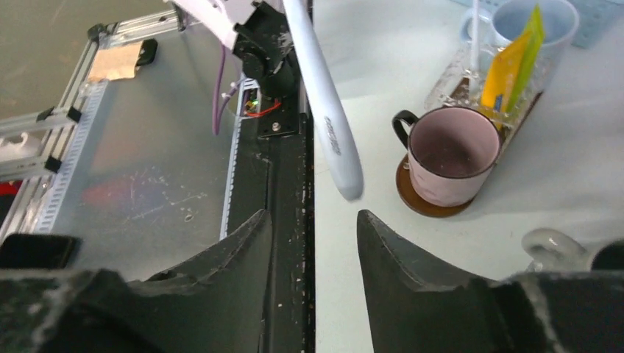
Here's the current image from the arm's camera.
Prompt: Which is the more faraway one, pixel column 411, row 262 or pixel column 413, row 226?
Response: pixel column 413, row 226

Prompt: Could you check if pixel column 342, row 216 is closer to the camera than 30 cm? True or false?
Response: false

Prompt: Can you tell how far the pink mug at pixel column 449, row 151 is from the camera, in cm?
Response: 38.7 cm

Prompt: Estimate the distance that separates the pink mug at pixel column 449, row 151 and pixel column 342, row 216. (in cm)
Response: 16.1 cm

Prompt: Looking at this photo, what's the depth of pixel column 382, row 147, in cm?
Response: 46.8 cm

